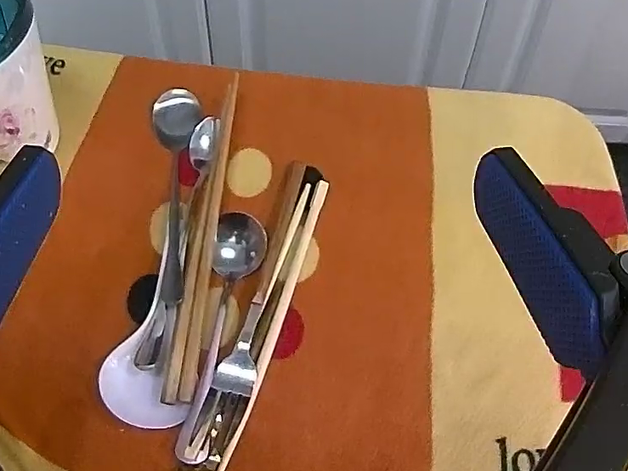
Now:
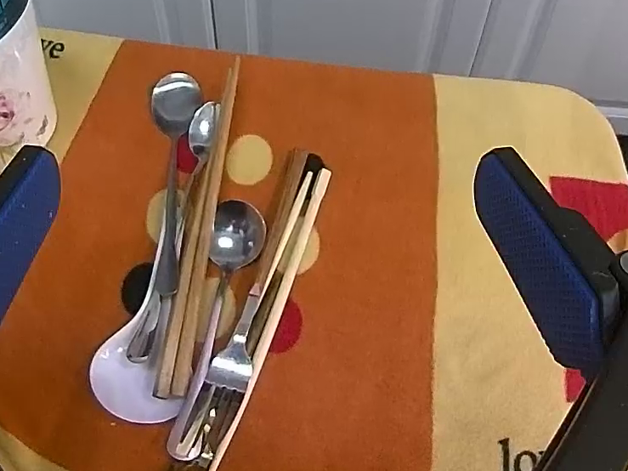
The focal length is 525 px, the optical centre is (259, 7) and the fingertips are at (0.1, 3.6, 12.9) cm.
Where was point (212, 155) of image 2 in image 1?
[213, 169]
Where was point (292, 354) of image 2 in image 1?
[294, 360]
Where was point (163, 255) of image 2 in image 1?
[167, 266]
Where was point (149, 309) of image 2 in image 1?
[155, 318]
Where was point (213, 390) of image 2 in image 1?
[219, 395]
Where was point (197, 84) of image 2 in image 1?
[197, 100]
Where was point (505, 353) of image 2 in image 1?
[497, 359]
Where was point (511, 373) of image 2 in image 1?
[503, 378]
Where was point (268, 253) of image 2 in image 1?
[270, 263]
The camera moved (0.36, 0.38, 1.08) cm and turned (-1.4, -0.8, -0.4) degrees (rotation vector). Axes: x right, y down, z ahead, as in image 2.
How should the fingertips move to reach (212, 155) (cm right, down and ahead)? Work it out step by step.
Same point in image 1: (213, 169)
Lens distortion: small
Without the rotation = (213, 169) rotated by (1.4, 0.8, 0.4) degrees = (220, 155)
Disparity in x = 220 - 212 = 8 px, too small to triangulate
Depth by eye ~ 33.0 cm
Right of the camera ~ -3.0 cm
Down from the camera ~ 9.6 cm
From the fingertips = (right, down, depth) - fingertips = (-3.0, 9.6, 33.0) - (0.1, 3.6, 12.9) = (-3.1, 6.0, 20.1) cm
Between the fingers? no
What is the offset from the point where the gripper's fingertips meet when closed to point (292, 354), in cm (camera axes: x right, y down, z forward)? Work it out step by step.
Same point in image 1: (294, 360)
Lens distortion: too large to triangulate
Depth by eye ~ 23.8 cm
Right of the camera ~ 1.8 cm
Down from the camera ~ 18.7 cm
From the fingertips = (right, down, depth) - fingertips = (1.8, 18.7, 23.8) - (0.1, 3.6, 12.9) = (1.7, 15.1, 10.9) cm
Between the fingers? no
